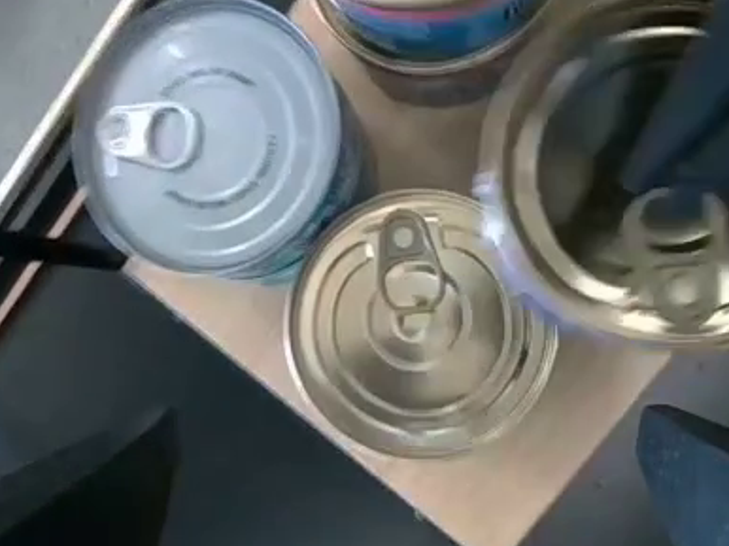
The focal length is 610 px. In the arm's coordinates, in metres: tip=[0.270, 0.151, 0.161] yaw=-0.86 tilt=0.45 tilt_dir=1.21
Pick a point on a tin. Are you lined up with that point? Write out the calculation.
Tin: pixel (673, 278)
Going straight down, the gripper lands at: (450, 398)
Gap right in the picture ≈ 0.050 m
Gap up in the picture ≈ 0.029 m
Picture right, in the arm's axes = (cos(yaw), sin(yaw)) = (cos(-0.86), sin(-0.86)) = (0.652, -0.758)
Picture up, in the arm's axes = (-sin(yaw), cos(yaw)) = (0.758, 0.652)
Move = gap right × picture right + gap up × picture up = 0.050 × (0.652, -0.758) + 0.029 × (0.758, 0.652) = (0.055, -0.019) m
Goal = tip + move = (0.270, 0.151) + (0.055, -0.019) = (0.325, 0.132) m
Length of the move = √(0.055² + (-0.019)²) = 0.058 m
Lined up (within 0.02 m)? 0.058 ≥ 0.02, so no
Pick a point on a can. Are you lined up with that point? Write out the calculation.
Can: pixel (420, 348)
Going straight down, the gripper lands at: (450, 398)
Gap right in the picture ≈ -0.009 m
Gap up in the picture ≈ 0.016 m
Picture right, in the arm's axes = (cos(yaw), sin(yaw)) = (cos(-0.86), sin(-0.86)) = (0.652, -0.758)
Picture up, in the arm's axes = (-sin(yaw), cos(yaw)) = (0.758, 0.652)
Move = gap right × picture right + gap up × picture up = -0.009 × (0.652, -0.758) + 0.016 × (0.758, 0.652) = (0.006, 0.017) m
Goal = tip + move = (0.270, 0.151) + (0.006, 0.017) = (0.276, 0.168) m
Length of the move = √(0.006² + 0.017²) = 0.018 m
Lined up (within 0.02 m)? 0.018 < 0.02, so yes
